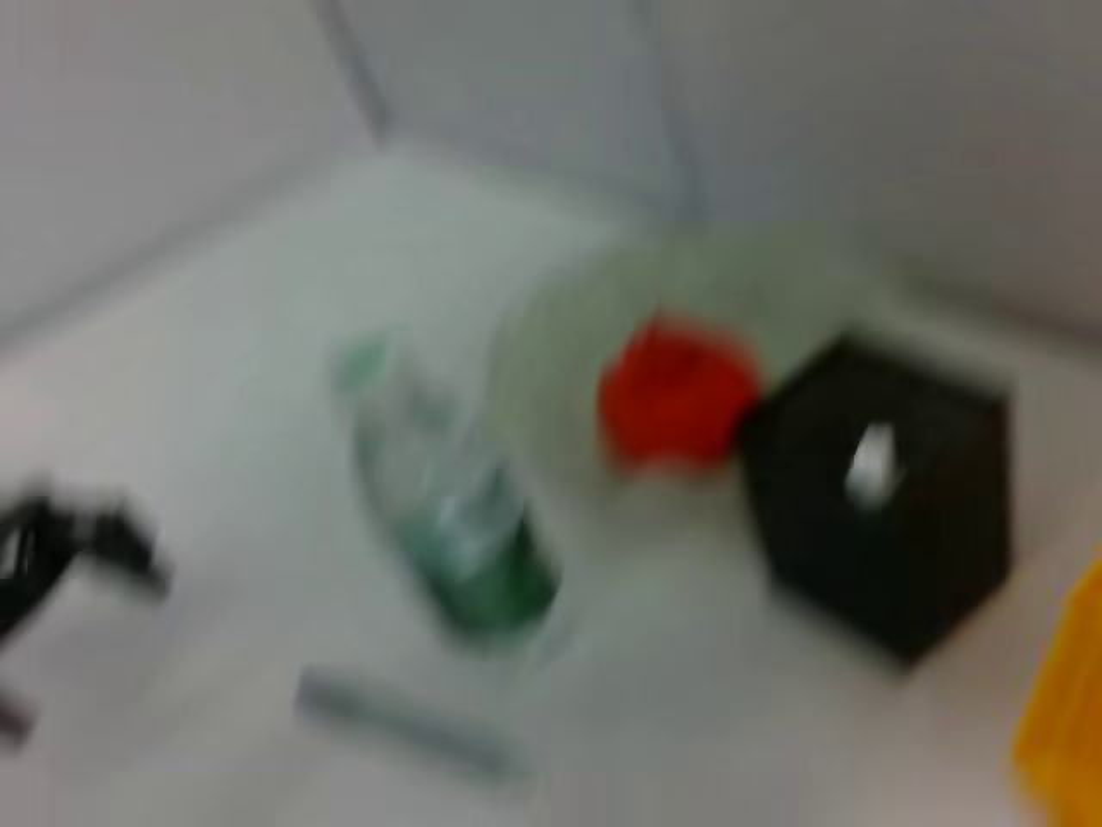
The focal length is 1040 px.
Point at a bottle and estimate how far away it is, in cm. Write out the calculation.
Position in the image: (441, 495)
Edges: (382, 526), (498, 451)
Span in pixels = sqrt((498 - 382)^2 + (526 - 451)^2) = 138 px
True span: about 5.4 cm
Distance = focal length * true span / span in pixels = 1040 * 5.4 / 138 = 40.7 cm
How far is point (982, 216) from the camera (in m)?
0.520
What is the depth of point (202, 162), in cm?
90.0
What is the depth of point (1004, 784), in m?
0.377
